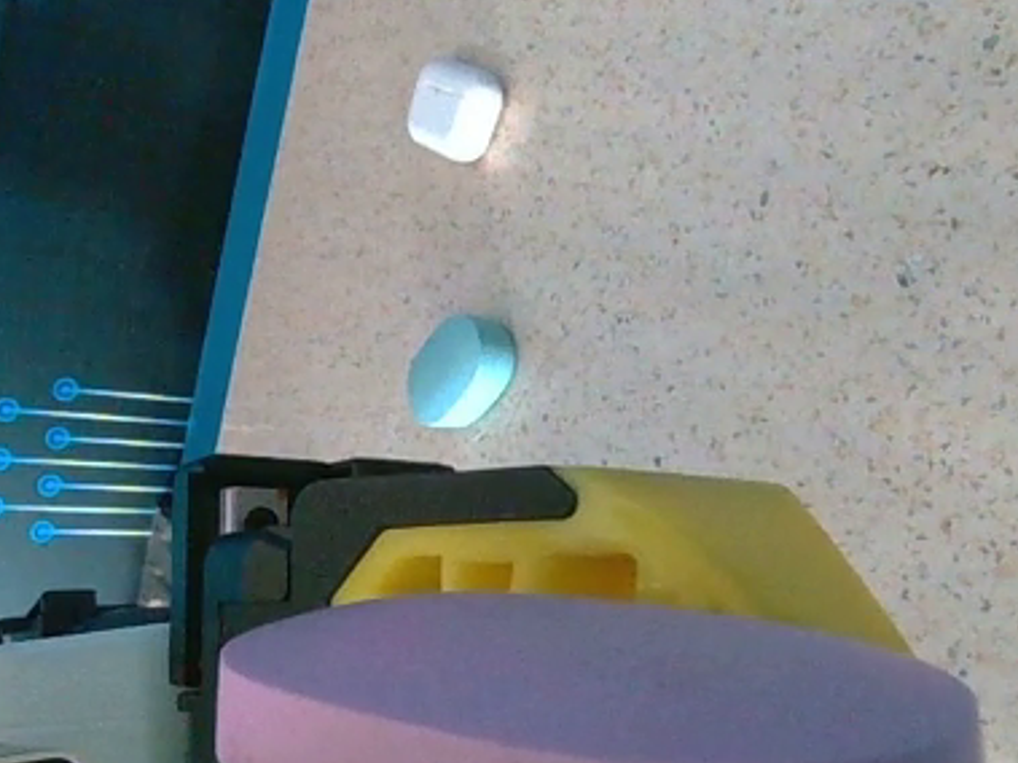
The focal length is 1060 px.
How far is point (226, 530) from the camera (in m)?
0.158
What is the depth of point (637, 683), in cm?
7.0
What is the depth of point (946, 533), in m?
0.313
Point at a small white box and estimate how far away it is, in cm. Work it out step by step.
Position in the image: (455, 108)
Edge pixels: (439, 155), (469, 66)
Span in the image = sqrt((469 - 439)^2 + (155 - 66)^2) = 94 px
Actual span ≈ 4.4 cm
Distance = focal length * actual span / span in the image = 1060 * 4.4 / 94 = 49.6 cm
